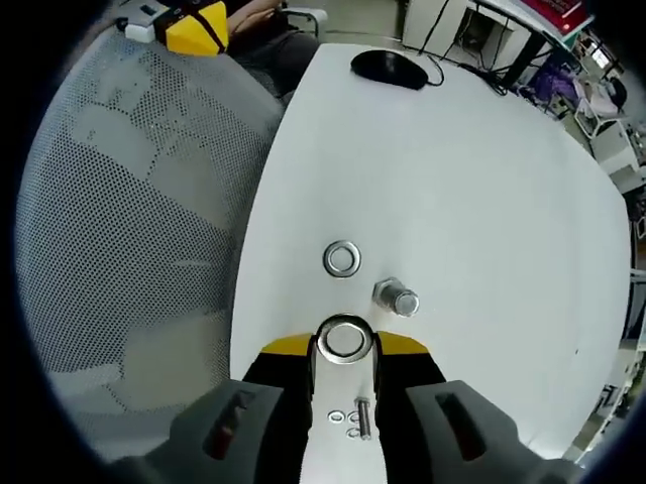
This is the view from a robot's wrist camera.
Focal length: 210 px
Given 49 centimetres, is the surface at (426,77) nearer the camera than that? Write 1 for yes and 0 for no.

1

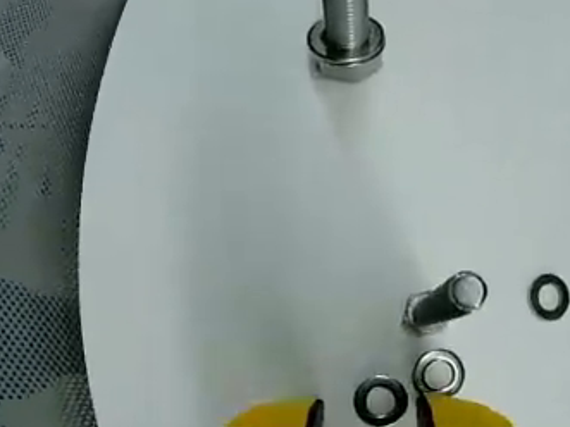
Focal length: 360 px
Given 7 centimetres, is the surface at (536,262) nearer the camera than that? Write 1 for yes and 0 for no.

0

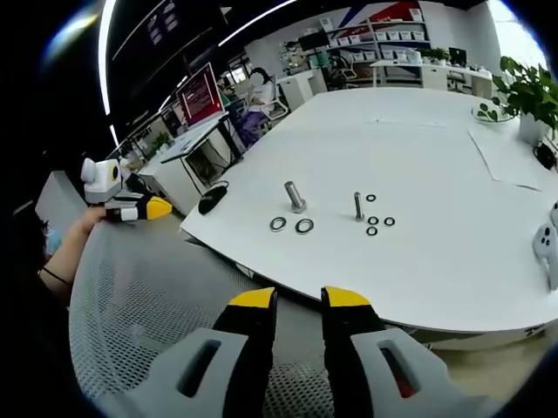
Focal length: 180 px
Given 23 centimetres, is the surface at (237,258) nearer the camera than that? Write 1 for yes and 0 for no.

0

